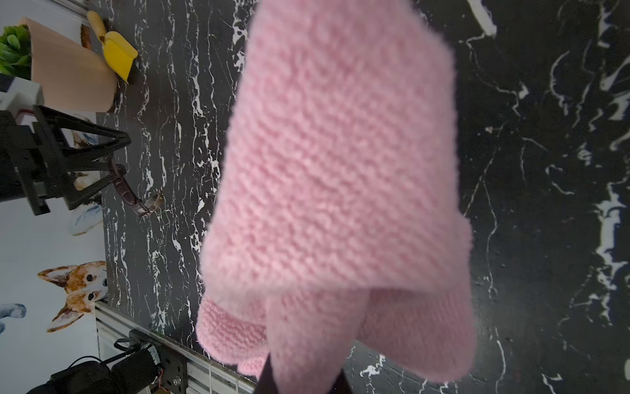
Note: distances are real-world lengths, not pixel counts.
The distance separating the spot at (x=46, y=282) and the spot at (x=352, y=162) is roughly 829 mm.
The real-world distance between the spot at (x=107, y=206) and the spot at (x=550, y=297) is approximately 808 mm.
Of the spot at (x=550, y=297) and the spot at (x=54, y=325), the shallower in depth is the spot at (x=550, y=297).
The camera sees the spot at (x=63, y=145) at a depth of 216 mm.
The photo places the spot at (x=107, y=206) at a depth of 568 mm.
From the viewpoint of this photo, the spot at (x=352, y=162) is 46 mm away.
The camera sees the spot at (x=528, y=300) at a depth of 173 mm.
